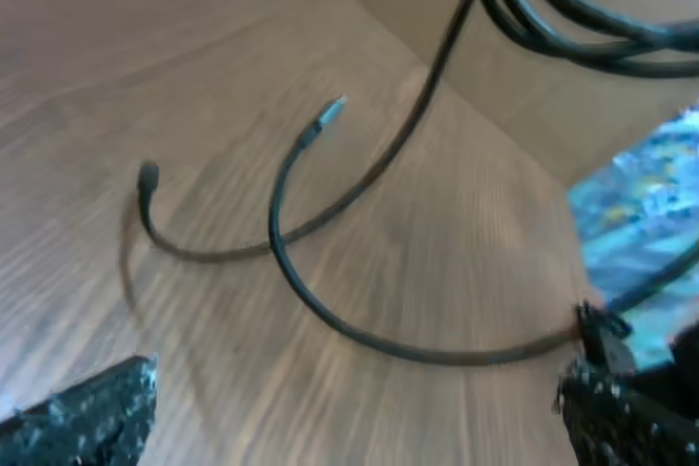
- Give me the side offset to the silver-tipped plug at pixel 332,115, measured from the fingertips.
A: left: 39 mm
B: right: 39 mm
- A: left: 39 mm
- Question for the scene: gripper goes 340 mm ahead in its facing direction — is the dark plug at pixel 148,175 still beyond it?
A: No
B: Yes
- A: No
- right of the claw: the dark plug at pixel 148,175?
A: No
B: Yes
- A: No
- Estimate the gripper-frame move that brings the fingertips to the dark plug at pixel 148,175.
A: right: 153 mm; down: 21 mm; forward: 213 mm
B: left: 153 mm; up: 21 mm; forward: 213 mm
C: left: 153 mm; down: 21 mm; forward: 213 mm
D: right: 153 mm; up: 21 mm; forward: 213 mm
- C: left: 153 mm; down: 21 mm; forward: 213 mm
